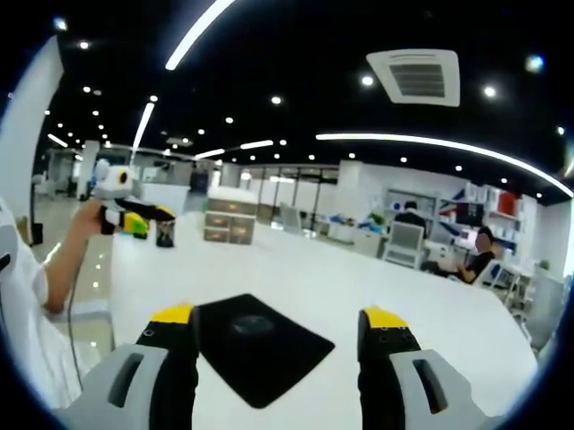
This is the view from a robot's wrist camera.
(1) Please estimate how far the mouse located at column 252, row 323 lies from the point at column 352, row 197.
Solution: Roughly 5.38 meters.
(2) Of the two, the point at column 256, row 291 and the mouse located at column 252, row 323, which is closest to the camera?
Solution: The mouse located at column 252, row 323.
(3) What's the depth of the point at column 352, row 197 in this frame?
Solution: Roughly 5.20 meters.
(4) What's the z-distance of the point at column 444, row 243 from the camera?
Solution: Roughly 3.31 meters.
